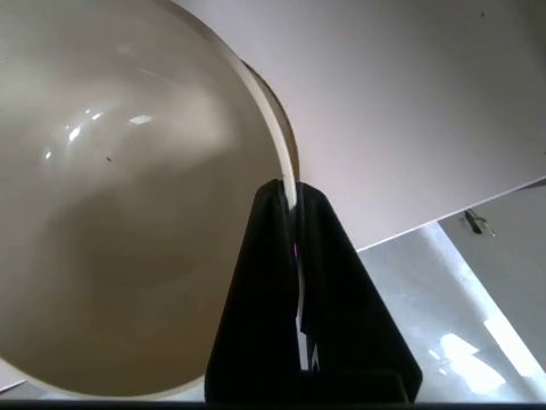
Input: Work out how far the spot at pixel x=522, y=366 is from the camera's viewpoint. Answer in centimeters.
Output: 59.3 centimeters
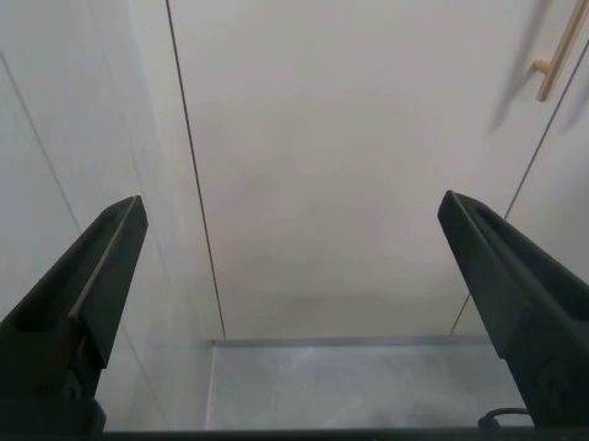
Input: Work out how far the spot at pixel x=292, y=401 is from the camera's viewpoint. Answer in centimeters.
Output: 75.7 centimeters
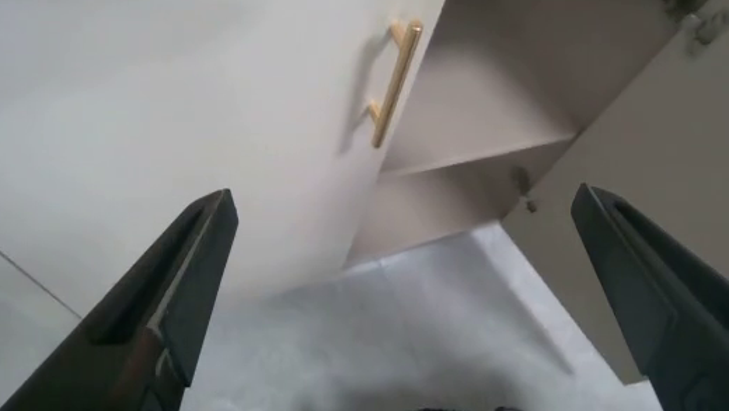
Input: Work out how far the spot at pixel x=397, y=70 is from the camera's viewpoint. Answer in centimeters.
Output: 39.1 centimeters
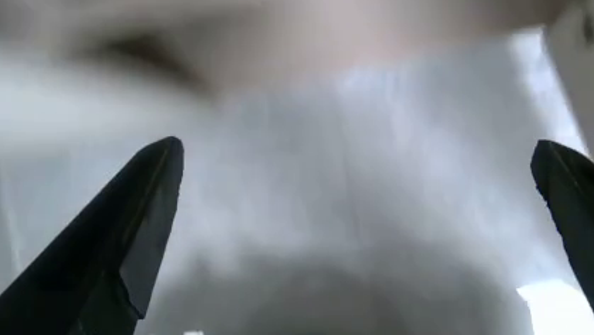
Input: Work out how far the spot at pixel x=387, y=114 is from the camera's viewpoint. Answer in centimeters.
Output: 67.9 centimeters
